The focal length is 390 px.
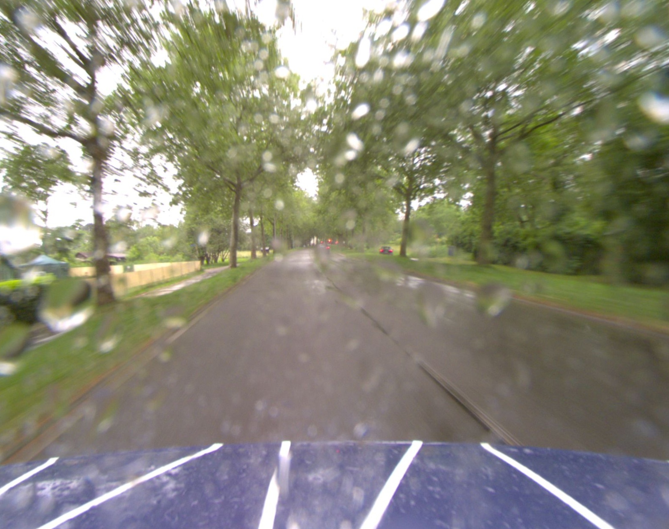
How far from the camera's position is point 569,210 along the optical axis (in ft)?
104

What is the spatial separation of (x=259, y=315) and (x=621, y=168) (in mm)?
17777

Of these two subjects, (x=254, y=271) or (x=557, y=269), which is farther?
(x=557, y=269)

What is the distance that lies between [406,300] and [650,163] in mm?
17055

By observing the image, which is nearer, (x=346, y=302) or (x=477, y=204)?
(x=346, y=302)

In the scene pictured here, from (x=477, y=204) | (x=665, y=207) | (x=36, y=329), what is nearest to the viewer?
(x=36, y=329)

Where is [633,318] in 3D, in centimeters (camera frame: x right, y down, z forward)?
(496, 89, 733)

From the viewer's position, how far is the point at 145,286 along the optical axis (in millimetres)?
26357

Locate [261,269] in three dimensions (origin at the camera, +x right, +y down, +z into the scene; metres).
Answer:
(-4.97, 0.29, 24.85)

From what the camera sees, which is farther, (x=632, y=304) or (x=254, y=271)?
(x=254, y=271)

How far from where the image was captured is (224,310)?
9.75 meters

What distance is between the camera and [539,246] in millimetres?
31063

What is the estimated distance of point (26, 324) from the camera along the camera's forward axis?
46.0 feet

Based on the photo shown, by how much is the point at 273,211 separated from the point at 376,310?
5513cm

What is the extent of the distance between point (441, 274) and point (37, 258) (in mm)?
34655

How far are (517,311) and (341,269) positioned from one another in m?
12.4

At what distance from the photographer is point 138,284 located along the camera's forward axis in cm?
2516

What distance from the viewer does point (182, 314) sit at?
347 inches

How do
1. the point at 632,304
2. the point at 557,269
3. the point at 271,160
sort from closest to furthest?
1. the point at 632,304
2. the point at 271,160
3. the point at 557,269

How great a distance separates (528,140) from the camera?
2208 centimetres

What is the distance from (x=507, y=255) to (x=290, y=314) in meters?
32.7

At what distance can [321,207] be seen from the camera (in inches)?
2660

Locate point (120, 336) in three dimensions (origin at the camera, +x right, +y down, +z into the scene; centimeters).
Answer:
(-386, 129, 656)
